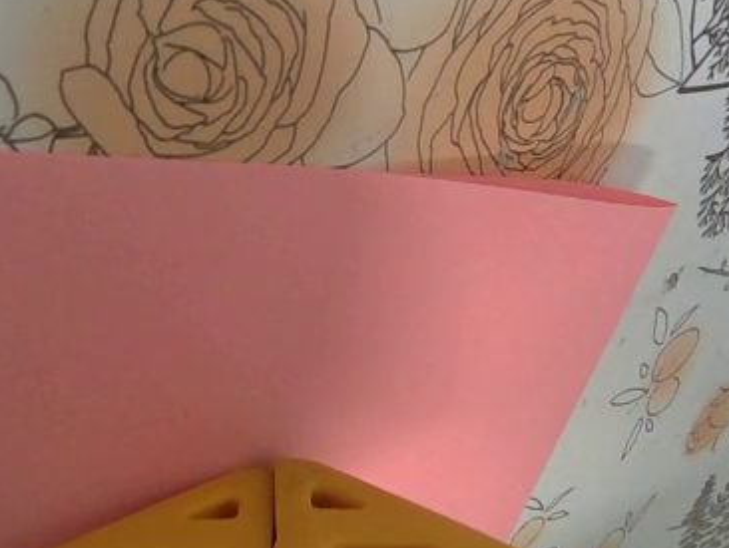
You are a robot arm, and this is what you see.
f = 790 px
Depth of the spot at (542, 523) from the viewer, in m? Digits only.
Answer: 0.152
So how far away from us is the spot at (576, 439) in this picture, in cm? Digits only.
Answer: 14.4
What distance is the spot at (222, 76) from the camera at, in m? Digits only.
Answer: 0.064
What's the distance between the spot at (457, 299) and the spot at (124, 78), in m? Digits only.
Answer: 0.051
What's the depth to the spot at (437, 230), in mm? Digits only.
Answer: 88
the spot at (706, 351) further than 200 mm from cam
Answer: No
